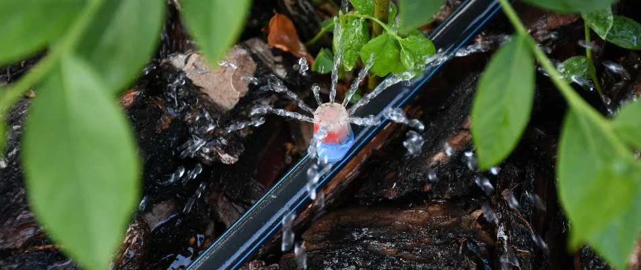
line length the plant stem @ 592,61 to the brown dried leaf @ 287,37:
15.3 centimeters.
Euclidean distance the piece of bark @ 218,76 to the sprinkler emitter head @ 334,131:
7.0 centimeters.
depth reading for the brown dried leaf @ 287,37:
41.4 centimeters.
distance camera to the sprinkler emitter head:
35.7 centimeters.
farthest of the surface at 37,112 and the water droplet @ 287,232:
The water droplet @ 287,232.
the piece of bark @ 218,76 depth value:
38.9 centimeters.
